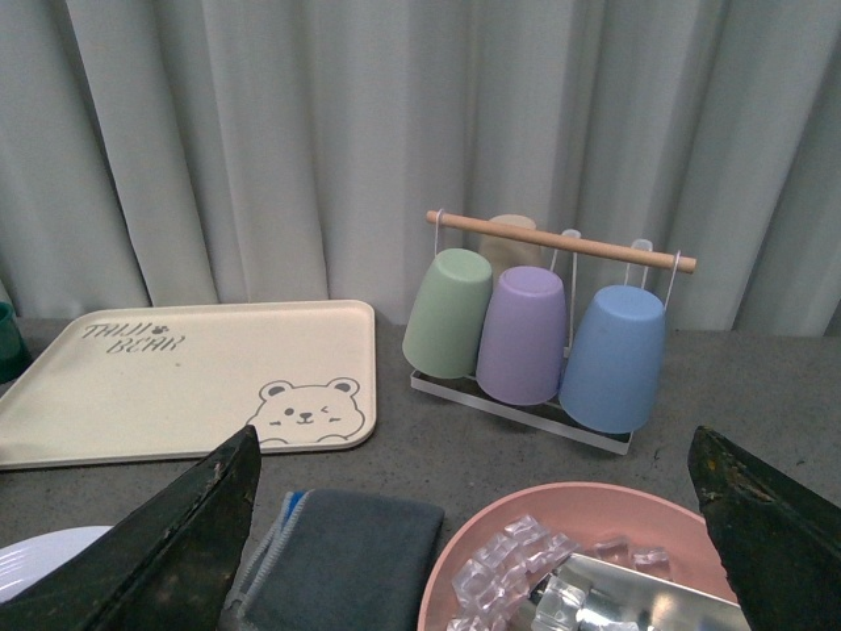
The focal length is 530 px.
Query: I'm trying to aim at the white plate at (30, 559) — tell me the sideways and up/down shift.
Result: Go 28.0 cm left and 25.4 cm down.
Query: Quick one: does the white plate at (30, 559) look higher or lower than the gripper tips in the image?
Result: The white plate at (30, 559) is lower in the image.
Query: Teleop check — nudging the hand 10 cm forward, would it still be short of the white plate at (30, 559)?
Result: yep
